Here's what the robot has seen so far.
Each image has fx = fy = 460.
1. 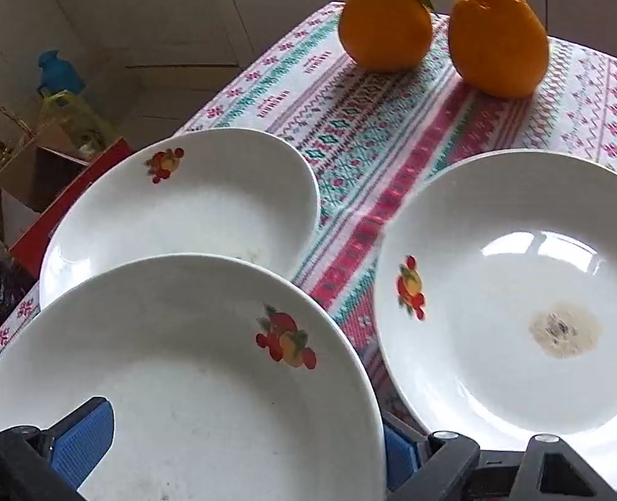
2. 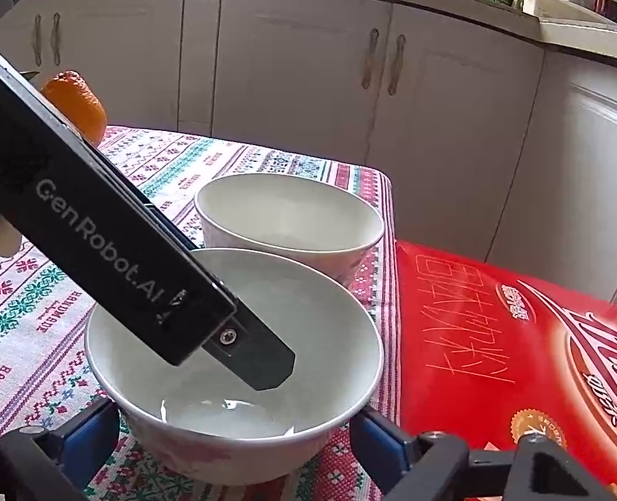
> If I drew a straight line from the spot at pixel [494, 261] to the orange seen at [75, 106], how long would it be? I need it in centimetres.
105.8 centimeters
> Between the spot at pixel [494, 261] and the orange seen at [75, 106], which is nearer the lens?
The orange seen at [75, 106]
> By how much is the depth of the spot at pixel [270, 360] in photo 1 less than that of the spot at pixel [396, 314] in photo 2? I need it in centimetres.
13.8 centimeters
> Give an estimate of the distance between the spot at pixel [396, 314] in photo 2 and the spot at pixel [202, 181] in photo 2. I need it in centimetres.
23.4 centimeters
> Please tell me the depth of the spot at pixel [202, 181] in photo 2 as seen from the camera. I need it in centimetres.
43.0 centimeters
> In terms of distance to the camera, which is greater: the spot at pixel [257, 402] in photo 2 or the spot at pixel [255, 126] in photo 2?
The spot at pixel [255, 126] in photo 2
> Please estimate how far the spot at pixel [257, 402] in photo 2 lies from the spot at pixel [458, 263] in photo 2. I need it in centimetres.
26.5 centimeters
